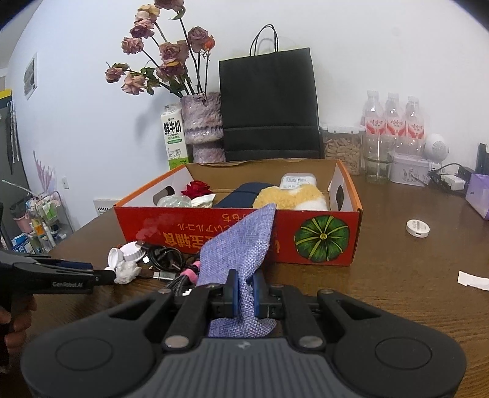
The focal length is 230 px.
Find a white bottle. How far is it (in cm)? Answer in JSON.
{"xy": [394, 115], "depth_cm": 46.1}
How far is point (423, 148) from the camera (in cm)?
45.2
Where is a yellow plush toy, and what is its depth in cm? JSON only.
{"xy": [306, 197], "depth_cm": 28.8}
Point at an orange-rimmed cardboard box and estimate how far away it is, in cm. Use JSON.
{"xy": [299, 231], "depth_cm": 23.1}
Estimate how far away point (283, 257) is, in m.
0.254
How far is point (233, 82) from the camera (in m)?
0.516
